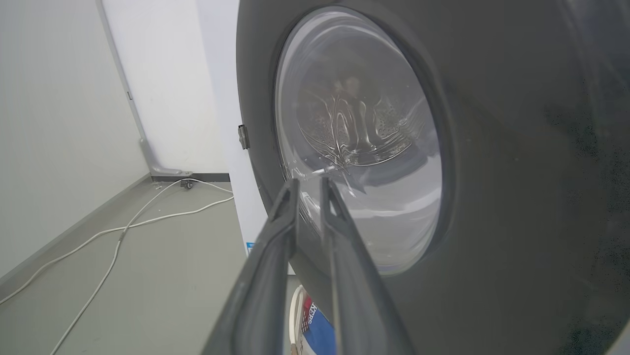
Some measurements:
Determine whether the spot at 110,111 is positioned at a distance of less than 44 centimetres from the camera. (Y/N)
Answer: N.
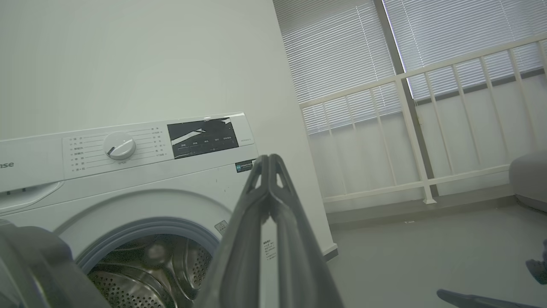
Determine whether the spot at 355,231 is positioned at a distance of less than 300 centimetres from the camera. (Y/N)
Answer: Y.
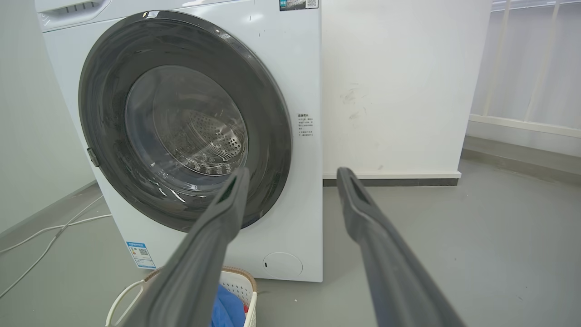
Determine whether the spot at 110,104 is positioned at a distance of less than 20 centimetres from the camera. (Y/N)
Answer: N.
